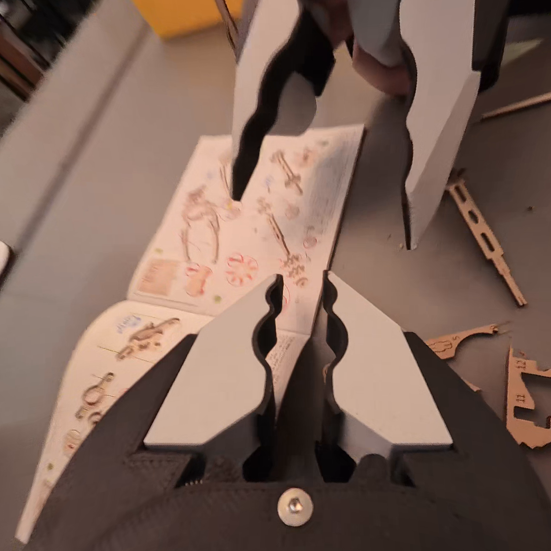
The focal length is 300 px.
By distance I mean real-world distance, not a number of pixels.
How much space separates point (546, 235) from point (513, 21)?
171 millimetres

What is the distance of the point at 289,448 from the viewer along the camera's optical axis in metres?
0.136

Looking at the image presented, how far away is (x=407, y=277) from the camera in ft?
0.498

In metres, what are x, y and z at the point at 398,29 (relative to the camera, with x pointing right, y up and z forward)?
(0.049, 0.095, 0.120)

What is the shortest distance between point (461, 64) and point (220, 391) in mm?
135

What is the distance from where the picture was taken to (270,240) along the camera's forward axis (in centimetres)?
19.8

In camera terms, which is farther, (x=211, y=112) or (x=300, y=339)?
(x=211, y=112)

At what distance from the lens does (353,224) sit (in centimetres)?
18.0

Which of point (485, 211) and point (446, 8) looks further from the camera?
point (485, 211)

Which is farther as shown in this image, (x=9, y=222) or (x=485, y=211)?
(x=9, y=222)

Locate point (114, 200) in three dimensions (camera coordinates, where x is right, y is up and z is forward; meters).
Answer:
(-0.139, 0.063, 0.287)

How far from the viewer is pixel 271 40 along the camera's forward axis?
150mm

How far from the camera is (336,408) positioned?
0.220 feet

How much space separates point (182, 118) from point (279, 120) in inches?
6.42

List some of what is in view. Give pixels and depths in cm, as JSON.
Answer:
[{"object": "slotted wooden strip", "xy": [482, 232], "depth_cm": 14.1}]

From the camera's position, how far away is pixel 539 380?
4.28 inches

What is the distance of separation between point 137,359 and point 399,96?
0.244m

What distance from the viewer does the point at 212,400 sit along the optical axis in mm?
73
